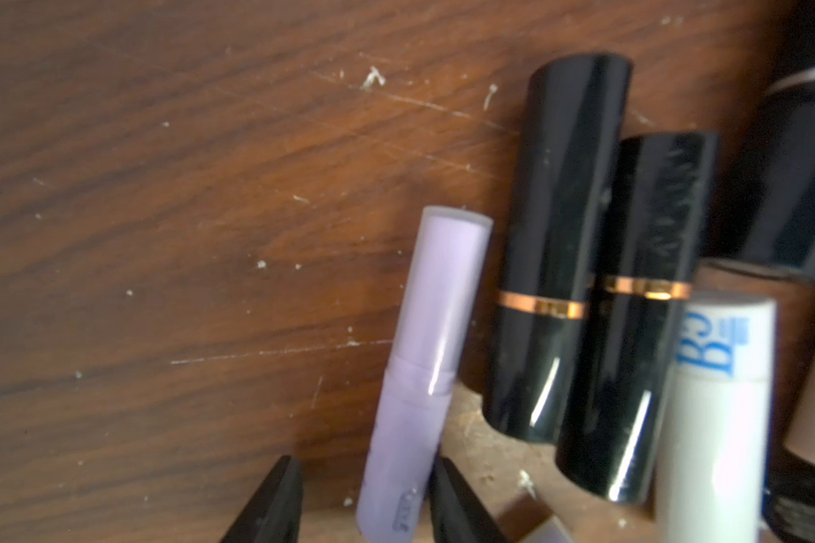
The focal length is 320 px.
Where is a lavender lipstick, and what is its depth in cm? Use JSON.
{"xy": [428, 347], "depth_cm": 7.6}
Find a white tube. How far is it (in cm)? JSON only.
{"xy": [716, 417], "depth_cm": 7.6}
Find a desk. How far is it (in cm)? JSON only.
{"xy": [101, 218], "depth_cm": 9.1}
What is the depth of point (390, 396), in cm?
8.1
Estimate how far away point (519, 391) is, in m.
0.08
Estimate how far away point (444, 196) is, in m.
0.09
